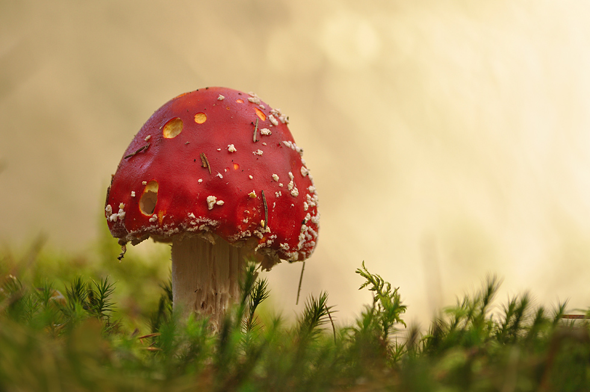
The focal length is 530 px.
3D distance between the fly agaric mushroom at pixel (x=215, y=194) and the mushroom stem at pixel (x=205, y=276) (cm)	3.8
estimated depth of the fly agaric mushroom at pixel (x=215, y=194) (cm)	17.2
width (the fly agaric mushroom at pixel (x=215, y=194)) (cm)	7.2
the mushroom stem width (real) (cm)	2.6
